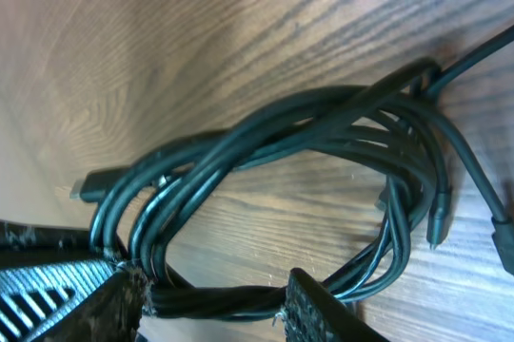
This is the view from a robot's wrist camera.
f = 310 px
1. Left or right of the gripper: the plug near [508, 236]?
right
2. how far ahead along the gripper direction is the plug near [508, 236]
~3.8 centimeters
